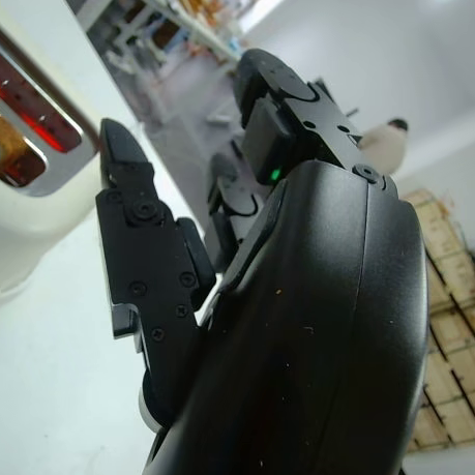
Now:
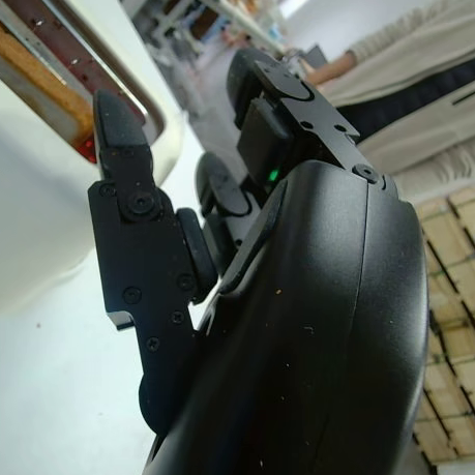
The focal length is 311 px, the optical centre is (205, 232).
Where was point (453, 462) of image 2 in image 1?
[414, 453]
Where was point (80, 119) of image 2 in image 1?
[3, 143]
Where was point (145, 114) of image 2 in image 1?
[81, 133]
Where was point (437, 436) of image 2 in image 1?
hidden
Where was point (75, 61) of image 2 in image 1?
[5, 82]
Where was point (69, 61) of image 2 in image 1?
[0, 82]
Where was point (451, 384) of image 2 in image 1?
hidden
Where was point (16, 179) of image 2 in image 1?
out of view
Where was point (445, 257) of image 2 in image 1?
hidden
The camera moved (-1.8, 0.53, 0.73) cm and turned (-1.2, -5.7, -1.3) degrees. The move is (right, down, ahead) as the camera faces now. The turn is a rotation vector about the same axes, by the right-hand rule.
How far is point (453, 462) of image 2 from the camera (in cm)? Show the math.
Same point in image 1: (414, 453)
Lens distortion: too large to triangulate
Depth by eye ≈ 246.3 cm
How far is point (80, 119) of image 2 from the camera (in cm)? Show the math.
Same point in image 1: (3, 143)
Lens distortion: small
Corrected for the turn = (3, 143) rotated by (1.2, 5.7, 1.3) degrees = (45, 137)
Parallax in x = 45 − 80 = -35 px
Pixels from centre = 45 − 205 = -160 px
Depth = (focal length × move right − pixels from centre × move ahead) / parallax = (311 × (-1.8) − (-160) × 0.73) / (-35) = (-559.8 − (-116.8)) / (-35) = -443 / (-35) = 12.7 cm
